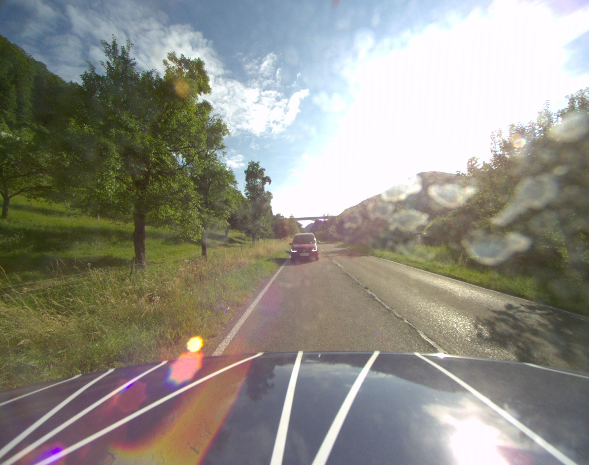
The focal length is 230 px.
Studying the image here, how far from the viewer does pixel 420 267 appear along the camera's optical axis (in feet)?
32.6

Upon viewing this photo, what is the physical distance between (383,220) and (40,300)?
27772mm

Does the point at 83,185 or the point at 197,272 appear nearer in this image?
the point at 83,185

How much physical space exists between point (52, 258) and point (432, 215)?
56.6 meters

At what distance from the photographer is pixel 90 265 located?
9.48 meters

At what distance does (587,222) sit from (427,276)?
13.6 ft

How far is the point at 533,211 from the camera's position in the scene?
6.79 m

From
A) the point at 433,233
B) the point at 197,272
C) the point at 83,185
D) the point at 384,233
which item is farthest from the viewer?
the point at 433,233

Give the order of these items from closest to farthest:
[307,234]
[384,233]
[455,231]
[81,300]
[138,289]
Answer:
[81,300]
[138,289]
[307,234]
[455,231]
[384,233]

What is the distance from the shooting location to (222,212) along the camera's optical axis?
1287cm

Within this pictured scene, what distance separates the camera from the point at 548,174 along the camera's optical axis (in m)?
5.66

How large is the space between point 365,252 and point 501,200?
11763mm

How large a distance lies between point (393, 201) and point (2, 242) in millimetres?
29572

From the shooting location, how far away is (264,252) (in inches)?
623

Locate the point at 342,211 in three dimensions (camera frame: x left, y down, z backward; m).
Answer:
(-13.91, -5.77, -63.86)

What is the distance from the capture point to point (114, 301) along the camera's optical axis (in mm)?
5045

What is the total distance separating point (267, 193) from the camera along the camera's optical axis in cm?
2568

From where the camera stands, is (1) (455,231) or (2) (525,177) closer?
(2) (525,177)

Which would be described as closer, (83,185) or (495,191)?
(83,185)

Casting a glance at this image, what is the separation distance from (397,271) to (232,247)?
1722 centimetres

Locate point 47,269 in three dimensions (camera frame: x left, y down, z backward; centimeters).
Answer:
(862, 132, -814)

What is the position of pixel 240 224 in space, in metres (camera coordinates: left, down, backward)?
(7.34, -1.03, -31.39)

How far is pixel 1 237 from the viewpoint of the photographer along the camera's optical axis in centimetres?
1011
